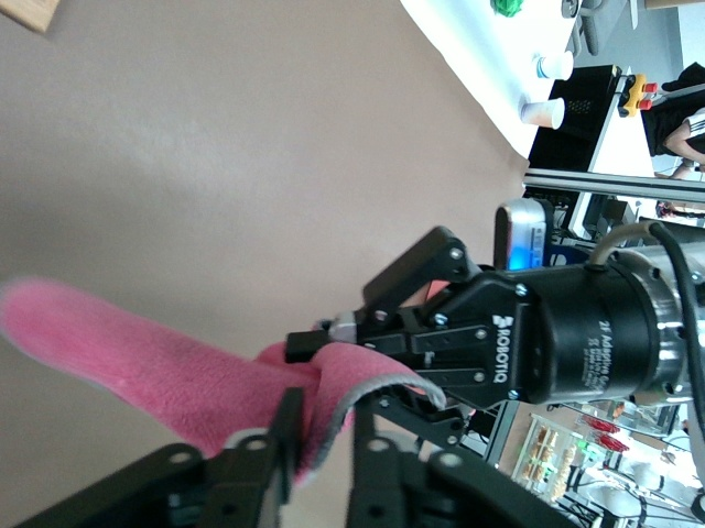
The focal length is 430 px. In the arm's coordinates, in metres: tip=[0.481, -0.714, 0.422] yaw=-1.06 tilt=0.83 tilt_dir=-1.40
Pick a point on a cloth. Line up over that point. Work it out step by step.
Cloth: at (144, 352)
Where the gripper would land: (57, 241)
Offset right in the picture ≈ -0.037 m, ignoring height (the point only appears right of the landing spot because of the viewpoint)
Offset up in the picture ≈ 0.018 m, ignoring height (the point only appears below the landing spot because of the viewpoint)
Picture right, in the arm's axes = (cos(yaw), sin(yaw)) = (cos(-1.06), sin(-1.06)) = (0.489, -0.872)
Picture up, in the arm's axes = (-sin(yaw), cos(yaw)) = (0.872, 0.489)
Move = offset right * picture right + offset up * picture up = -0.037 * (0.489, -0.872) + 0.018 * (0.872, 0.489) = (-0.002, 0.041) m
Goal = tip + move = (0.481, -0.714) + (-0.002, 0.041) = (0.479, -0.673) m
Distance to move = sqrt((-0.002)^2 + 0.041^2) = 0.041 m
Lined up before the move (within 0.02 m)? 0.041 >= 0.02, so no
